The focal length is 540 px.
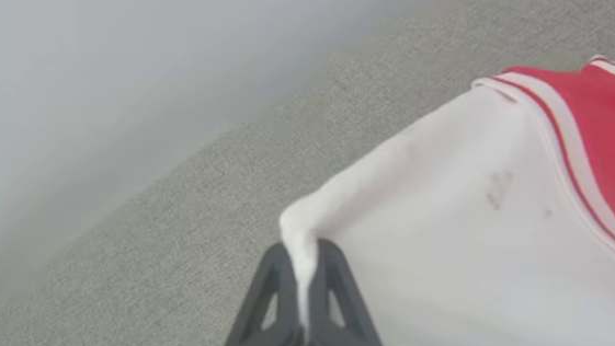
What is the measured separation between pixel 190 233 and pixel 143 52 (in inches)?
8.09

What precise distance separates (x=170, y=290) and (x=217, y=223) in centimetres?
4.6

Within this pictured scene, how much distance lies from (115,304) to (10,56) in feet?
0.712

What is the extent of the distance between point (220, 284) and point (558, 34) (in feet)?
0.799

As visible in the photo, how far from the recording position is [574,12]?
0.325 m

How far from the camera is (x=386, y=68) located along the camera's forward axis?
1.135 feet

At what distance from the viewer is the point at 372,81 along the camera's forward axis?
0.342 m

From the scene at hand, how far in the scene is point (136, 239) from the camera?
1.072ft

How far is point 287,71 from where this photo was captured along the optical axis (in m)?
0.527

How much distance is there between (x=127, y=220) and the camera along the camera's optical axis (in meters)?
0.340

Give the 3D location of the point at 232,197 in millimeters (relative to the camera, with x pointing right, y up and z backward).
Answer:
(-45, -15, -322)

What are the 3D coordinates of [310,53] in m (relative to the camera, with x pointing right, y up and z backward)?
(0.003, 0.115, -0.524)

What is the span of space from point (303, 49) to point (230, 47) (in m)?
0.071

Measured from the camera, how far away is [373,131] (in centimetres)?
31.7

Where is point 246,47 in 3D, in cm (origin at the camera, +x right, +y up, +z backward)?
(-5.5, 11.2, -49.2)

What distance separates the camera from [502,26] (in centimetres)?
33.6

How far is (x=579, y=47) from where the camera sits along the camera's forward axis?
307mm
